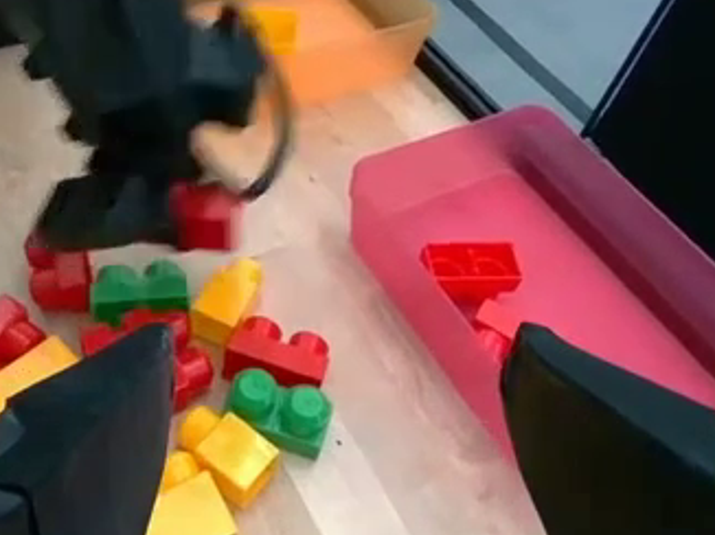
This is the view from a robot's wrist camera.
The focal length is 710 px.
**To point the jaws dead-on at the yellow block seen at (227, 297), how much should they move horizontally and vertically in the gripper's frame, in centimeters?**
In the end effector's frame, pointing the fingers straight at the yellow block seen at (227, 297) calls for a shift of 4.4 centimetres to the left and 15.0 centimetres down.

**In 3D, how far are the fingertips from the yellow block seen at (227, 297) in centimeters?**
The fingertips are 35.8 centimetres from the yellow block seen at (227, 297).

